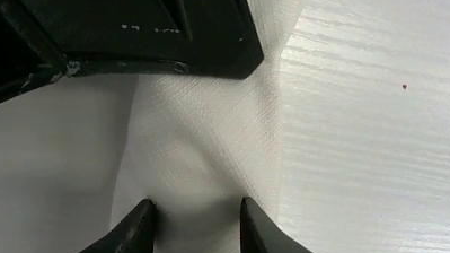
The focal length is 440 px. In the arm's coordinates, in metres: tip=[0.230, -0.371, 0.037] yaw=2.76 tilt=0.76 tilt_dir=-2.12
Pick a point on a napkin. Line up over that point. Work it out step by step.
Napkin: pixel (204, 133)
Where the gripper would land: (191, 201)
Offset right in the picture ≈ 0.005 m
Offset up in the picture ≈ 0.025 m
Picture right, in the arm's axes = (cos(yaw), sin(yaw)) = (cos(2.76), sin(2.76)) = (-0.928, 0.372)
Picture up, in the arm's axes = (-sin(yaw), cos(yaw)) = (-0.372, -0.928)
Move = offset right × picture right + offset up × picture up = 0.005 × (-0.928, 0.372) + 0.025 × (-0.372, -0.928) = (-0.014, -0.021) m
Goal = tip + move = (0.230, -0.371) + (-0.014, -0.021) = (0.216, -0.392) m
Length of the move = √((-0.014)² + (-0.021)²) = 0.025 m
Lined up already (within 0.02 m)? 0.025 ≥ 0.02, so no
